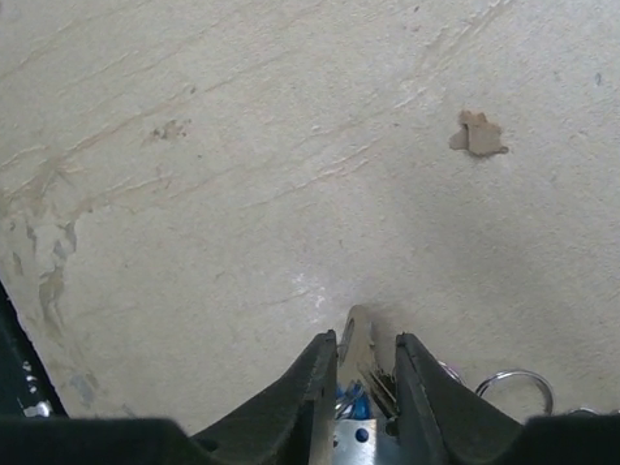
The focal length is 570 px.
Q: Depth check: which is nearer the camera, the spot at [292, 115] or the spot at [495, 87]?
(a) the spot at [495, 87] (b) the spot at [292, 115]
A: (a) the spot at [495, 87]
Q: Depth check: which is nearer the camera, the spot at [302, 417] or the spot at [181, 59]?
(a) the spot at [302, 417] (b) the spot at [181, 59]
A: (a) the spot at [302, 417]
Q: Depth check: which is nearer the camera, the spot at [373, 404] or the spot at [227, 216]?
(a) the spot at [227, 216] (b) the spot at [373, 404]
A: (b) the spot at [373, 404]
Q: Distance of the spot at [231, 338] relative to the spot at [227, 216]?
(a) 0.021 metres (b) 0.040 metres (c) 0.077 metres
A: (b) 0.040 metres
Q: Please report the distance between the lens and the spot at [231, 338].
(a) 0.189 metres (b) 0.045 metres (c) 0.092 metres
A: (a) 0.189 metres
